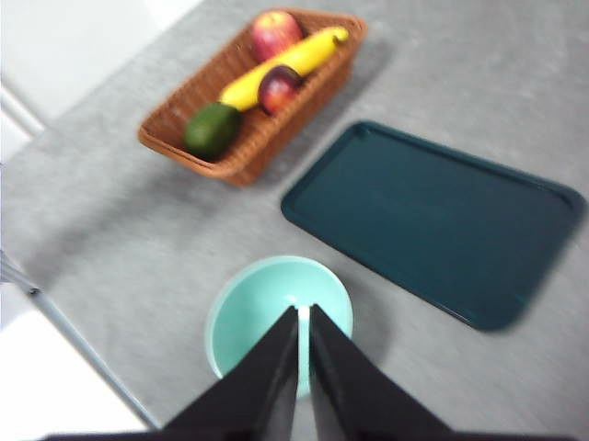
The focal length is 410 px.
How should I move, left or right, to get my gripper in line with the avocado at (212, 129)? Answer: Left
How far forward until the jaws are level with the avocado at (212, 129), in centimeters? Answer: 41.3cm
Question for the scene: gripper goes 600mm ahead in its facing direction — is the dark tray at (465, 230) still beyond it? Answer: No
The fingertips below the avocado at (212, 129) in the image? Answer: Yes
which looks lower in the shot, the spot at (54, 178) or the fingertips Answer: The fingertips
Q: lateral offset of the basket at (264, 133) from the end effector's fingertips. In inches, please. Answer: Left by 1.6in
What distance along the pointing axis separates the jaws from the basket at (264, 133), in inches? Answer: 14.2in
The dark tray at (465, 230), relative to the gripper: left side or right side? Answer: Right
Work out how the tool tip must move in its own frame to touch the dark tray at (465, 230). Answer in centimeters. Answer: Right by 15.3cm / down by 7.9cm / forward by 25.6cm
